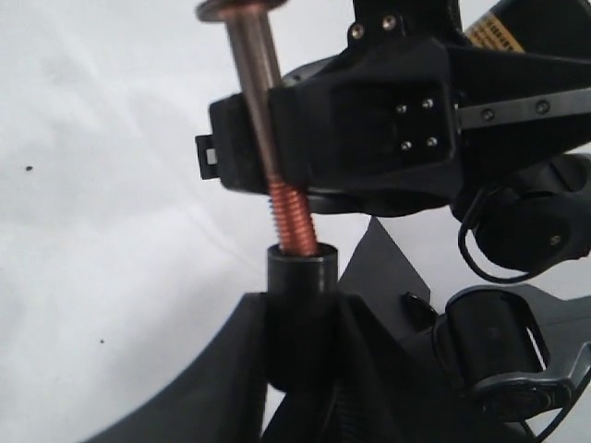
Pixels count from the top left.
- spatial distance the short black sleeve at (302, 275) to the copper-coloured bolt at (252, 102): 40 millimeters.
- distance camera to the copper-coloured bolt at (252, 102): 102 millimeters.
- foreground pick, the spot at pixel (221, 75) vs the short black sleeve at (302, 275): The short black sleeve at (302, 275).
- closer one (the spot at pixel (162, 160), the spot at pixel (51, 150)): The spot at pixel (51, 150).
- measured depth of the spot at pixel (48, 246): 274 millimeters.
